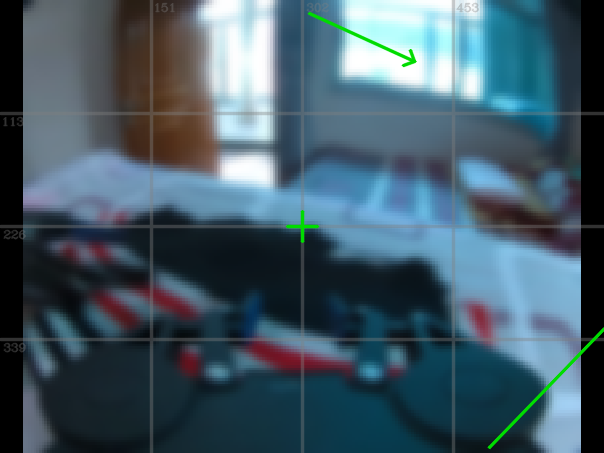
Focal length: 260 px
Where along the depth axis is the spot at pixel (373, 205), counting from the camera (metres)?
around 0.98 m
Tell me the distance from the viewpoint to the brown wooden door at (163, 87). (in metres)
around 1.50 m
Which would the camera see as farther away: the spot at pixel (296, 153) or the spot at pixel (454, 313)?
the spot at pixel (296, 153)
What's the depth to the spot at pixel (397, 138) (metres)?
around 1.54 m
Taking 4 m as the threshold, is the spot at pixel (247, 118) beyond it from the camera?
no
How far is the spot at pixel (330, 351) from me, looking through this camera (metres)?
around 0.17 m
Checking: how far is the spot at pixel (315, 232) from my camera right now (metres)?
around 0.29 m
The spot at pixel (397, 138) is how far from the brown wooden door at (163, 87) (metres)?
around 1.73 m
